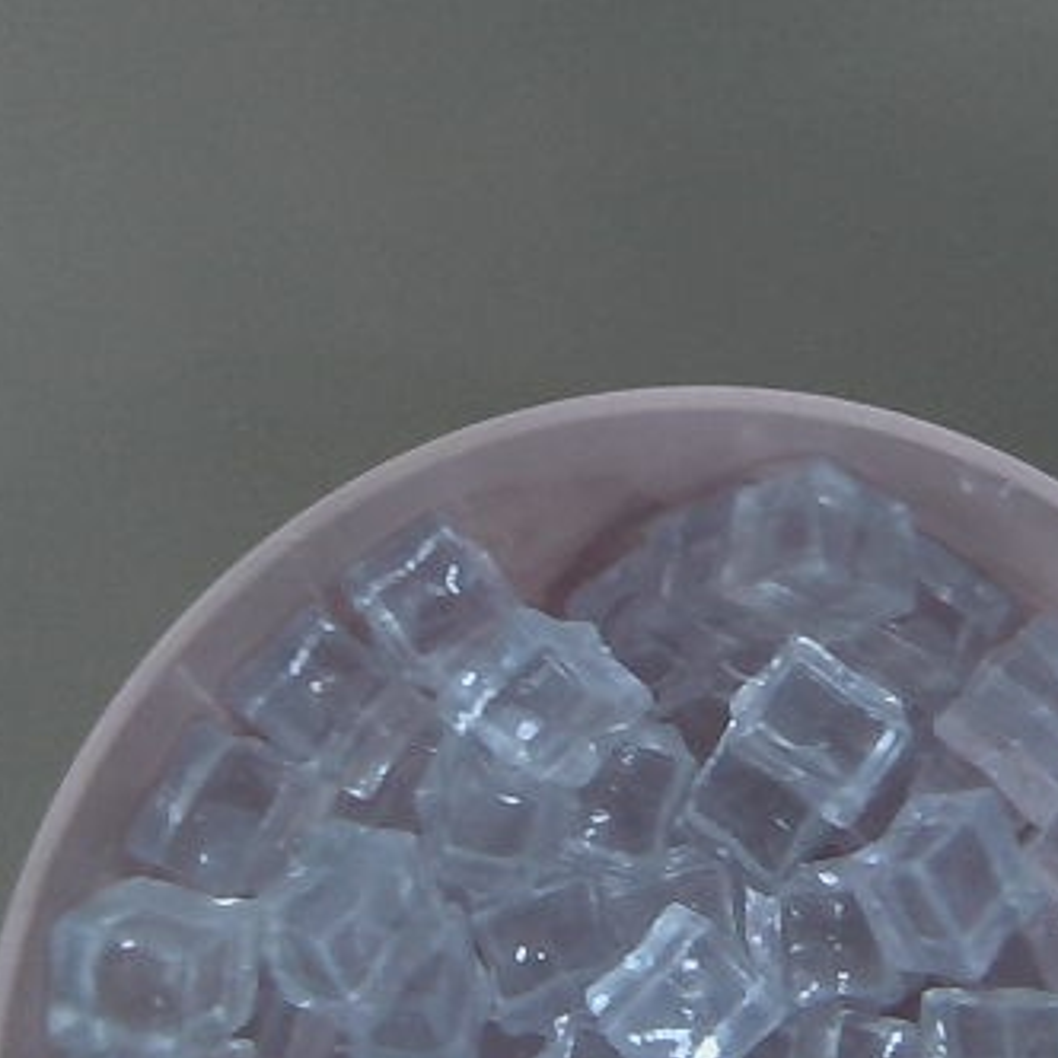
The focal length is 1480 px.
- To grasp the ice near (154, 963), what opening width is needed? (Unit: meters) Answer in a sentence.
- The ice near (154, 963) is approximately 0.031 meters in width.
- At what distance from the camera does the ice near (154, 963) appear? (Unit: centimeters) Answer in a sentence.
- The z-distance from the camera to the ice near (154, 963) is 22.7 centimeters.
